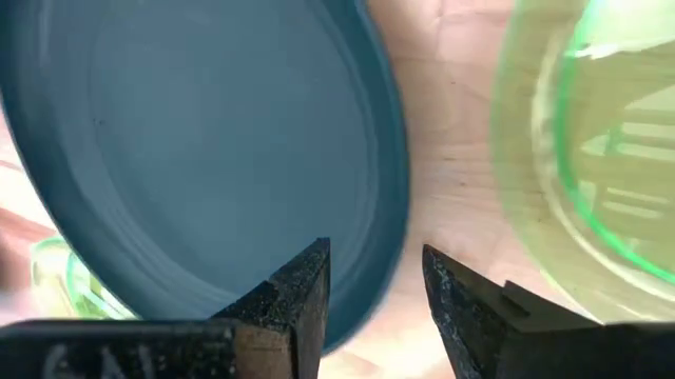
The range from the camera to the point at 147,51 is fifteen centimetres.
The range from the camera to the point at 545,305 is six centimetres.
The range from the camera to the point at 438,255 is nine centimetres.
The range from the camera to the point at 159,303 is eighteen centimetres.
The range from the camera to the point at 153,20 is fourteen centimetres.
